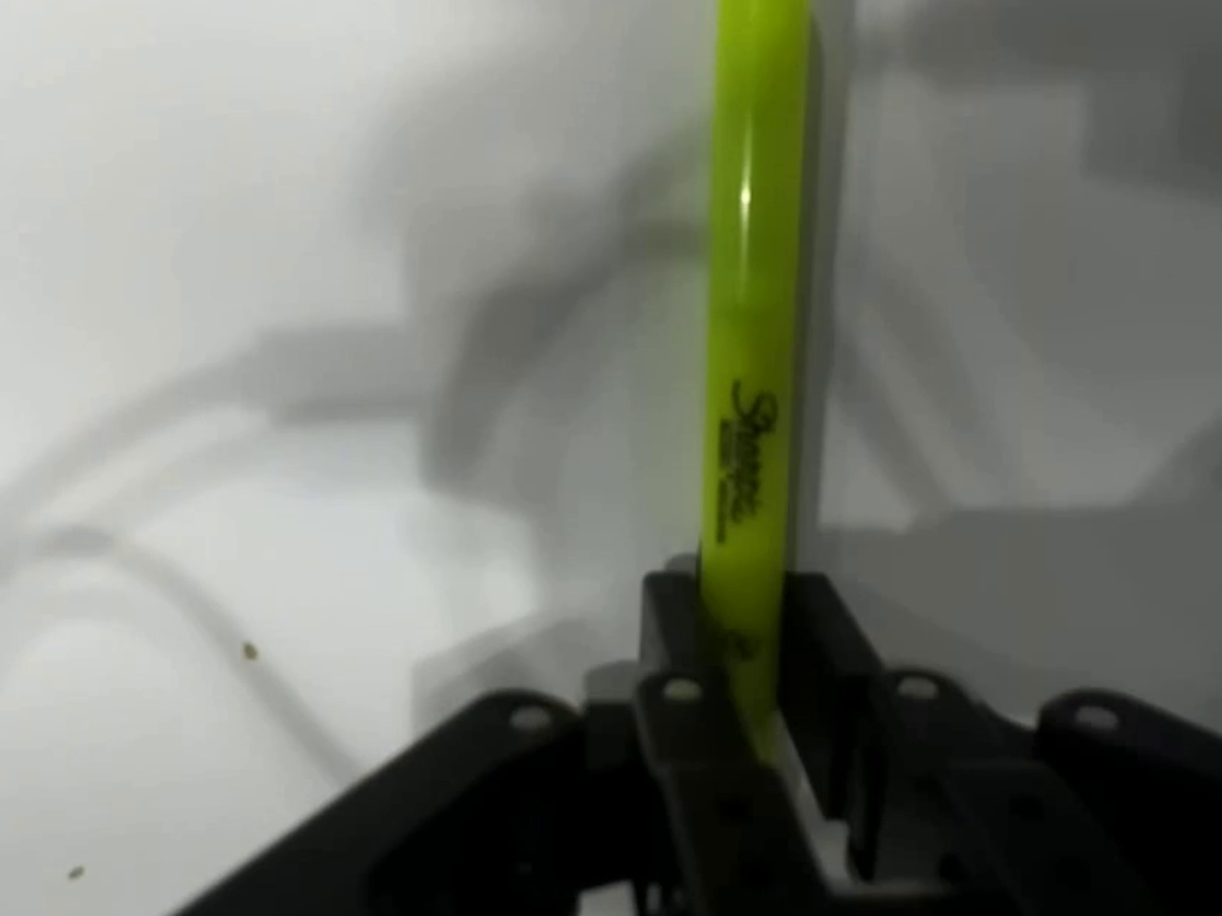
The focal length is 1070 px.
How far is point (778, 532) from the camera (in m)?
0.155
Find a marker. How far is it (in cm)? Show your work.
Location: (759, 293)
Endpoints: (706, 367), (796, 369)
Span in the image = sqrt((796 - 706)^2 + (369 - 367)^2) = 90 px
Actual span ≈ 1.3 cm
Depth = focal length * actual span / span in the image = 1070 * 1.3 / 90 = 15.5 cm
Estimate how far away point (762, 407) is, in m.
0.150
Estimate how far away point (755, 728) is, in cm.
16.2
